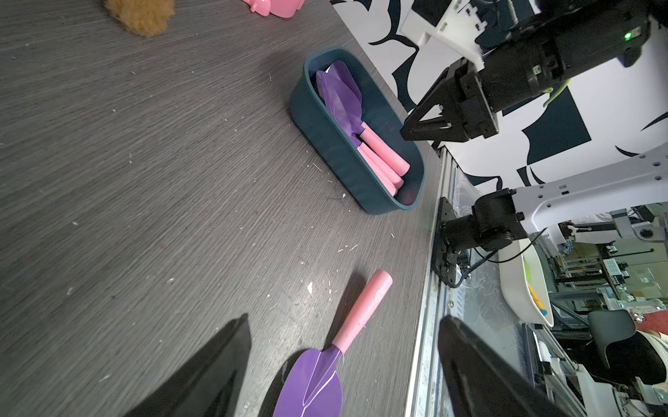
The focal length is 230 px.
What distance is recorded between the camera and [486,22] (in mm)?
216

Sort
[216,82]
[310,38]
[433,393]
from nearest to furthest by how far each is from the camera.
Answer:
[216,82]
[433,393]
[310,38]

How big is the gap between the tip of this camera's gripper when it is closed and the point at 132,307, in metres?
0.17

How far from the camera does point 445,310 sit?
422 millimetres

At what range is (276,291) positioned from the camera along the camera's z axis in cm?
23.8

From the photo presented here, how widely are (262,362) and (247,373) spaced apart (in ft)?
0.04

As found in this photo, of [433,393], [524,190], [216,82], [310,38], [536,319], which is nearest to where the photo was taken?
[216,82]

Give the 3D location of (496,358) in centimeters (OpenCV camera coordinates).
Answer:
(4.3, 4.1, 6.4)

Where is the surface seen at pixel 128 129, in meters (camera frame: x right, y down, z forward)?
(-0.181, -0.057, 0.200)

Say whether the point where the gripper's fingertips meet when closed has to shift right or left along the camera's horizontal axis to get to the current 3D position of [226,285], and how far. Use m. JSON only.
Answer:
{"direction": "left", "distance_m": 0.102}

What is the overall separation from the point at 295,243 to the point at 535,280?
30.75 inches

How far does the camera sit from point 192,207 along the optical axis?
0.21m

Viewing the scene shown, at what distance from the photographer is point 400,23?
587 millimetres

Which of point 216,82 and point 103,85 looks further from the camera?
point 216,82

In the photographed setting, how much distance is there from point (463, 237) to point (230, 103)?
0.46 meters

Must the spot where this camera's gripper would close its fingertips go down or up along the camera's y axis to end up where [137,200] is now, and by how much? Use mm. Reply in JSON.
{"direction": "up", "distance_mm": 50}

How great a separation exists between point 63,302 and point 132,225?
0.182ft

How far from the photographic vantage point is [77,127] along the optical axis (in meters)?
0.18

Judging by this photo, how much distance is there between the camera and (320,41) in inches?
17.90

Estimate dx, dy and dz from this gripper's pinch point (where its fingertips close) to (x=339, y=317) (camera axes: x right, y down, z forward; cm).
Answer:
(0.0, 7.9, 18.1)

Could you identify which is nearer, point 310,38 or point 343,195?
point 343,195

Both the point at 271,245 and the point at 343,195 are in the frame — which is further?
the point at 343,195

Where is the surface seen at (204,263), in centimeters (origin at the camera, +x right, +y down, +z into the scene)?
(-11.9, 5.1, 20.4)

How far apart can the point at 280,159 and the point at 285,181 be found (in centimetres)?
2.9

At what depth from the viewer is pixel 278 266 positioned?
24.8 centimetres

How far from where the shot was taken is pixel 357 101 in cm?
39.2

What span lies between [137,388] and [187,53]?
29.2 centimetres
